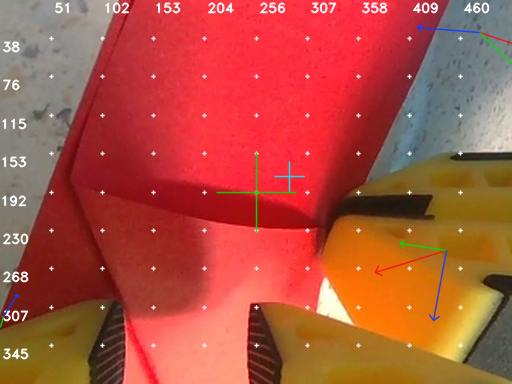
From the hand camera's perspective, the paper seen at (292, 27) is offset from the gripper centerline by 4.2 cm up.
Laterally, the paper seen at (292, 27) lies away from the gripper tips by 2.0 cm to the right.
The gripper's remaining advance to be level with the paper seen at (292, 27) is 3.4 cm.
